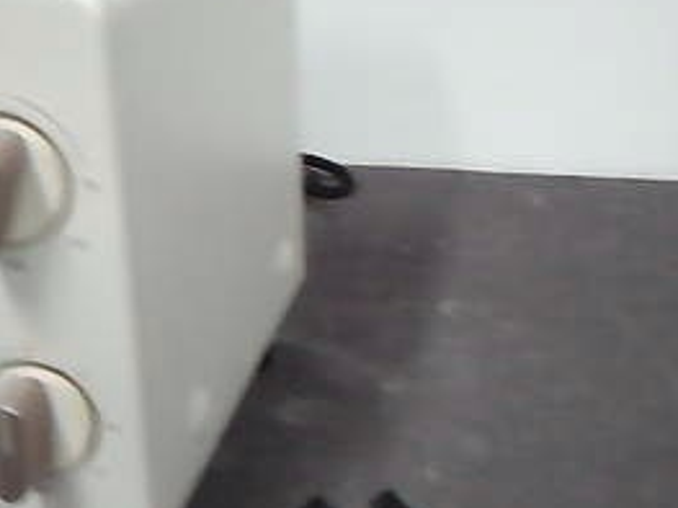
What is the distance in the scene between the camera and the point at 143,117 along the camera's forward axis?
30.9 centimetres

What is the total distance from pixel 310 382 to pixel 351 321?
0.059 meters

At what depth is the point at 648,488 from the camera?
1.423 ft

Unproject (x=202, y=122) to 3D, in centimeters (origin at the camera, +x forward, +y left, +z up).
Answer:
(35.6, 4.2, 4.0)

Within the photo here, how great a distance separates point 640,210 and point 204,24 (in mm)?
395

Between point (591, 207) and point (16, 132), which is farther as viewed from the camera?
point (591, 207)

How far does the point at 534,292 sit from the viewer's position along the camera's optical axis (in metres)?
0.583

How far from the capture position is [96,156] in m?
0.297

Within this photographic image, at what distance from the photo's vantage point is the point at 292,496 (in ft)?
1.411

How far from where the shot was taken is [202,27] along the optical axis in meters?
0.348

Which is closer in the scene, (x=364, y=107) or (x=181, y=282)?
(x=181, y=282)

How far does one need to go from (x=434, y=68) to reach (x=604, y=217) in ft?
0.459

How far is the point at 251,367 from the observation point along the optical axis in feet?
1.450

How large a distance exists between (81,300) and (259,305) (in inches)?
5.30

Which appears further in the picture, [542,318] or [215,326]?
[542,318]

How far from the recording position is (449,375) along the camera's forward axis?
1.670ft

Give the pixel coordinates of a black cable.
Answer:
(320,174)

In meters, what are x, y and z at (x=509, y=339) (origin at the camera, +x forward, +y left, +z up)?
(0.539, -0.079, -0.040)
